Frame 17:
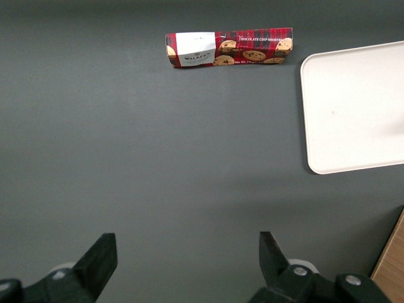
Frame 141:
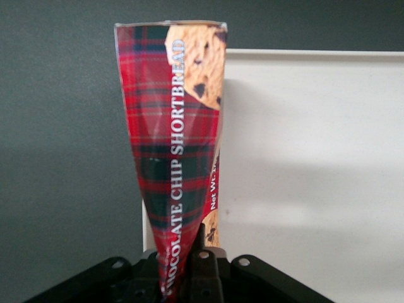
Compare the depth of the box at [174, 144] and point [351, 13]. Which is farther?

point [351, 13]

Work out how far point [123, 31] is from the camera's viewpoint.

8.5 cm

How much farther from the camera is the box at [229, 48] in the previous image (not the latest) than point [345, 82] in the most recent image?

27.5 cm

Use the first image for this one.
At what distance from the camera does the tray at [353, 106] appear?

54.0 cm

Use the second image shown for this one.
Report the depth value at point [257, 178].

20.2 cm

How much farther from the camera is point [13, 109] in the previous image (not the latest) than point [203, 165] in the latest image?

45.3 cm

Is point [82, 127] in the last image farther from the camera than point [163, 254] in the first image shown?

no

